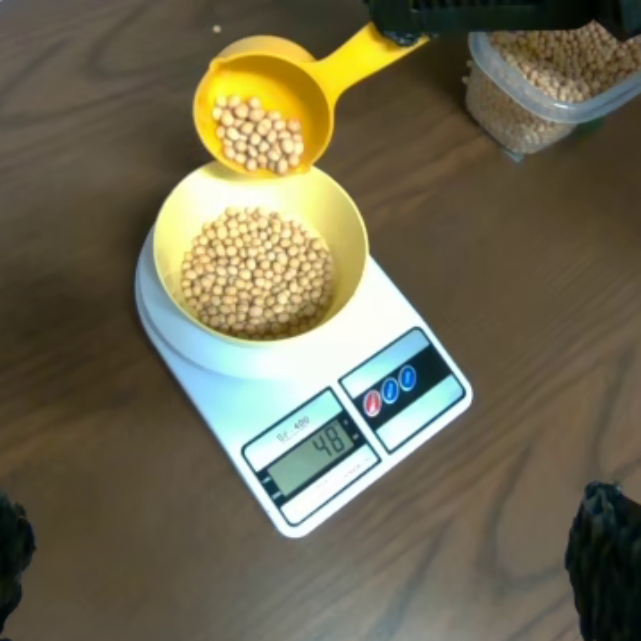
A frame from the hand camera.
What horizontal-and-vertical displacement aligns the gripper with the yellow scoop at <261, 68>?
left by 0.7 in, then up by 2.4 in
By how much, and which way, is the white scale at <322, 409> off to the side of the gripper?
right by 0.4 in
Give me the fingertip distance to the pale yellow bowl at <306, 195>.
10.9 in
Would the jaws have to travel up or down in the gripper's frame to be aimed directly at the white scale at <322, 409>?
down
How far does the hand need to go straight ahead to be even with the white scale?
8.8 in
